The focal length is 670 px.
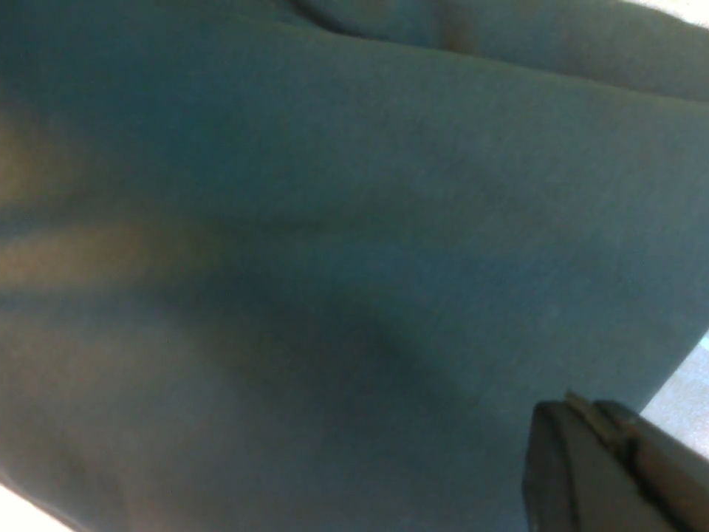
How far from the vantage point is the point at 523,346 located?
0.738ft

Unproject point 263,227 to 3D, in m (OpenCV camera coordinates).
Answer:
(-0.031, -0.013, 0.226)

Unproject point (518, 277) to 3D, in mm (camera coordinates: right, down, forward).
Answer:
(55, 4, 225)

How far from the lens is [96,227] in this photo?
22.5cm

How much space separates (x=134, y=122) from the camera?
0.23 metres

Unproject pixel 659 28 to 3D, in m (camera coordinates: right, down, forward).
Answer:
(0.101, -0.079, 0.229)

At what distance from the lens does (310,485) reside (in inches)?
8.73

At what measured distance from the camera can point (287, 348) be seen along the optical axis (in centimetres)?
22.3

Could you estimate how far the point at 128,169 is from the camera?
0.23 metres

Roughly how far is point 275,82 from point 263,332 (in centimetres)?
8.5

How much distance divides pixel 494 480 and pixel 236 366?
0.09 m

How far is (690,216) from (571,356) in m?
0.06

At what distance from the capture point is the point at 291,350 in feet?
0.73

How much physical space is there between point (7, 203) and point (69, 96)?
4.2 centimetres

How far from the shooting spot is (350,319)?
226mm

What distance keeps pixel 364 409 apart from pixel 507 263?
0.07 metres

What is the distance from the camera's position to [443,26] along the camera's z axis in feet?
0.76

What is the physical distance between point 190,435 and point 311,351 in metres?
0.05
